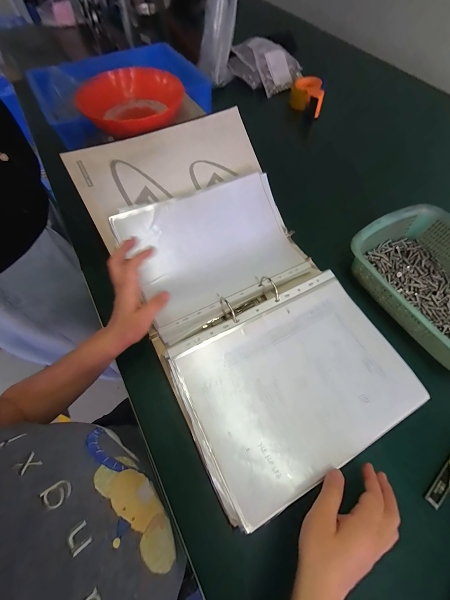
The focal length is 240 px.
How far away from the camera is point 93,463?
22.2 centimetres

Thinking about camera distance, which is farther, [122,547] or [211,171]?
[211,171]

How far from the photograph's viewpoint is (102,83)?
1.612 feet

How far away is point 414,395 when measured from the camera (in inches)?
12.85

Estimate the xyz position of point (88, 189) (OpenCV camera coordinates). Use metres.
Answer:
(-0.231, -0.186, 0.402)

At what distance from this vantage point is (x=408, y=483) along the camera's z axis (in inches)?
12.75

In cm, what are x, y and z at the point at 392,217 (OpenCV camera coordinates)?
(31.1, -15.4, 44.1)

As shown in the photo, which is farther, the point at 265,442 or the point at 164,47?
the point at 164,47

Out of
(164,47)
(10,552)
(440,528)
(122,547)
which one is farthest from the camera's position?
(164,47)

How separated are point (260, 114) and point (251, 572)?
3.416ft

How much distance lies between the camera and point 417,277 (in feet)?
1.466

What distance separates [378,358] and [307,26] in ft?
3.962

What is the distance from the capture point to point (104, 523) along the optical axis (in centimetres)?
19.4

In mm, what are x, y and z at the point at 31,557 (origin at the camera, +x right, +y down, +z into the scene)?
(-126, 168, 155)

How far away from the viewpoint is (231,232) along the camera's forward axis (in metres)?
0.457

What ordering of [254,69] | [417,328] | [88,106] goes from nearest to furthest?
[417,328], [88,106], [254,69]

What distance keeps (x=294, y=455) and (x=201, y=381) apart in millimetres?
148

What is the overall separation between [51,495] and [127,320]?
0.176 m

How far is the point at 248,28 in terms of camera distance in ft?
2.605

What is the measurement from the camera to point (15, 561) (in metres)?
0.150

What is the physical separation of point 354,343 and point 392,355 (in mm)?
54

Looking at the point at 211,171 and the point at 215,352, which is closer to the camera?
the point at 215,352

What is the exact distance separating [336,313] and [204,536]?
0.371 meters
